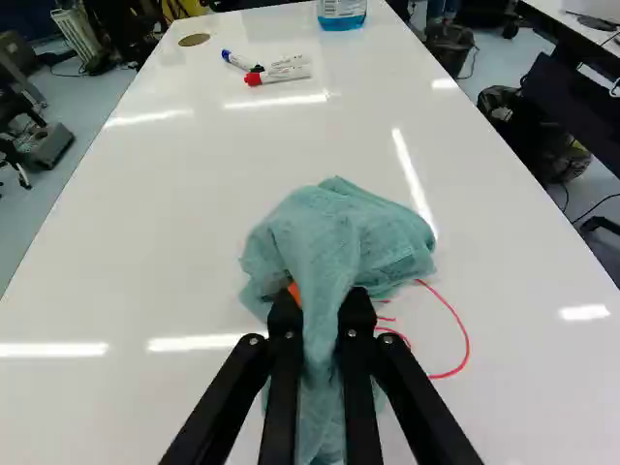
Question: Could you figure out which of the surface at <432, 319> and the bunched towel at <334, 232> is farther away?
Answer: The surface at <432, 319> lies farther out.

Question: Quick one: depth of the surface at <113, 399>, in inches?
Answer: It's about 6.8 inches away.

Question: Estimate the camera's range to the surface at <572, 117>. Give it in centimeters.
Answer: Its depth is about 57.0 centimeters.

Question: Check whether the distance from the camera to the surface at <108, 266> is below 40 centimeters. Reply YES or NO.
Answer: YES

